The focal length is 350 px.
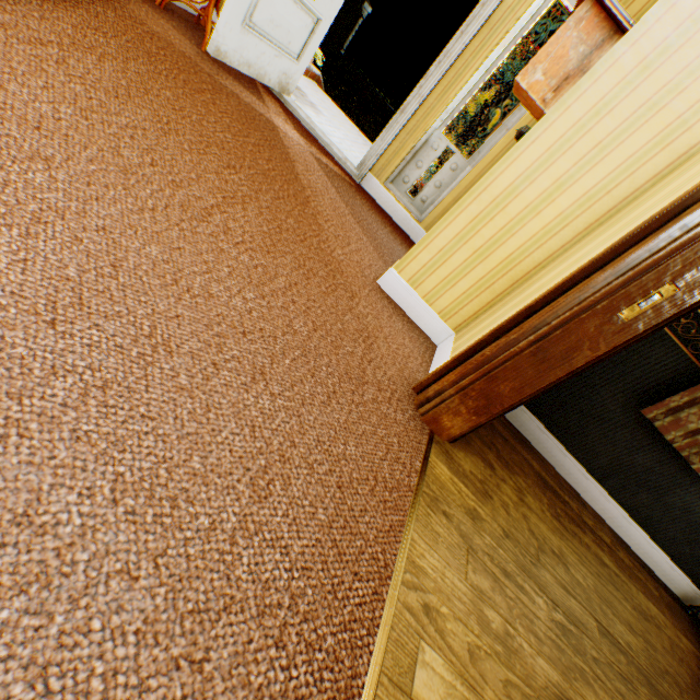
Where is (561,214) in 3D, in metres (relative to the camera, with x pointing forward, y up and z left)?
(2.05, 0.79, -1.24)

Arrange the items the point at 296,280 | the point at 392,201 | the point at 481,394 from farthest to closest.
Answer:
the point at 392,201 → the point at 296,280 → the point at 481,394

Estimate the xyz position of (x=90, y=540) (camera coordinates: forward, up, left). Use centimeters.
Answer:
(75, -41, 55)

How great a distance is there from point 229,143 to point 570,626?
11.0ft

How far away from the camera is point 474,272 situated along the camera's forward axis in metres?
2.35

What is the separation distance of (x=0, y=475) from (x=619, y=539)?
12.1ft

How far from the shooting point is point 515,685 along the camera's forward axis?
1.25 metres

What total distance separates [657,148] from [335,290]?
1.83 meters

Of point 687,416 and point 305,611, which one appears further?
point 687,416

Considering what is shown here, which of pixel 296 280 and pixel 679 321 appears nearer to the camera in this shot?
pixel 296 280

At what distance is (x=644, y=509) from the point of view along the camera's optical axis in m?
2.62

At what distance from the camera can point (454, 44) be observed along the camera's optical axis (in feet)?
10.5

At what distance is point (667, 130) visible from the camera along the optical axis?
1754 mm

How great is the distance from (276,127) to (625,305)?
3.16m

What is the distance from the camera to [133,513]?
0.82 m

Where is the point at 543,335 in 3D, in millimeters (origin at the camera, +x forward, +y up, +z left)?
(1521, 64, -839)

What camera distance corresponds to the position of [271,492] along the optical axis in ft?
3.54

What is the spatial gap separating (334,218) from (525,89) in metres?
1.46

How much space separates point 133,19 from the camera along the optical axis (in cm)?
255

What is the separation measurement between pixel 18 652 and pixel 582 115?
9.18 feet

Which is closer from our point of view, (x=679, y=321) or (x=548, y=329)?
(x=548, y=329)

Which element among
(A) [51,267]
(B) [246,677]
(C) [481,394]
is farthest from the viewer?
(C) [481,394]

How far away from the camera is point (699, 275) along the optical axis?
123 cm
